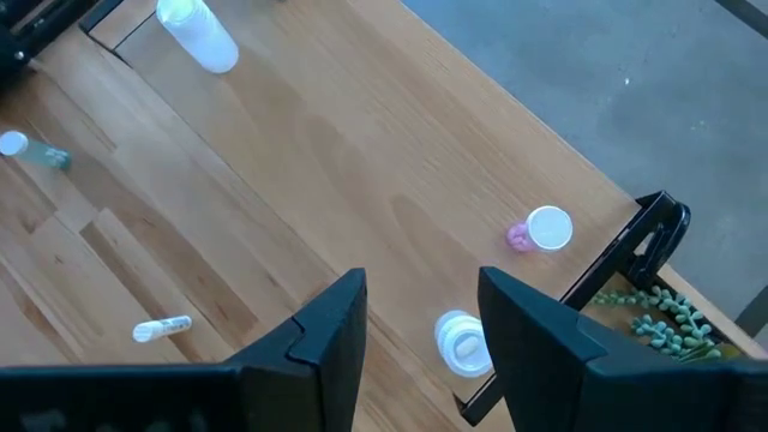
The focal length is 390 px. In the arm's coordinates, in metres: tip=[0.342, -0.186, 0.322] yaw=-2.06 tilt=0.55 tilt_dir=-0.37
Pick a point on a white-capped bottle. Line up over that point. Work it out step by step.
White-capped bottle: at (460, 342)
Spot straight below the gripper: (425, 288)
Gap right in the image ≈ 0.019 m
Gap up in the image ≈ -0.032 m
Image right, in the arm's axes = (cos(yaw), sin(yaw)) = (cos(-2.06), sin(-2.06)) = (-0.470, -0.883)
Image up, in the arm's axes = (-sin(yaw), cos(yaw)) = (0.883, -0.470)
Move = gap right · image right + gap up · image up = 0.019 · (-0.470, -0.883) + (-0.032) · (0.883, -0.470) = (-0.037, -0.002) m
New position = tip + move = (0.342, -0.186) + (-0.037, -0.002) = (0.305, -0.188) m
Distance to move = √((-0.037)² + (-0.002)²) = 0.037 m
Lined up before the move (within 0.02 m)? 0.037 ≥ 0.02, so no
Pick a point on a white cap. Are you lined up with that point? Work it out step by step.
White cap: at (546, 231)
Spot straight below the gripper: (425, 288)
Gap right in the image ≈ 0.071 m
Gap up in the image ≈ 0.033 m
Image right, in the arm's axes = (cos(yaw), sin(yaw)) = (cos(-2.06), sin(-2.06)) = (-0.470, -0.883)
Image up, in the arm's axes = (-sin(yaw), cos(yaw)) = (0.883, -0.470)
Move = gap right · image right + gap up · image up = 0.071 · (-0.470, -0.883) + 0.033 · (0.883, -0.470) = (-0.004, -0.078) m
New position = tip + move = (0.342, -0.186) + (-0.004, -0.078) = (0.338, -0.264) m
Distance to move = √((-0.004)² + (-0.078)²) = 0.078 m
Lined up (within 0.02 m)? 0.078 ≥ 0.02, so no
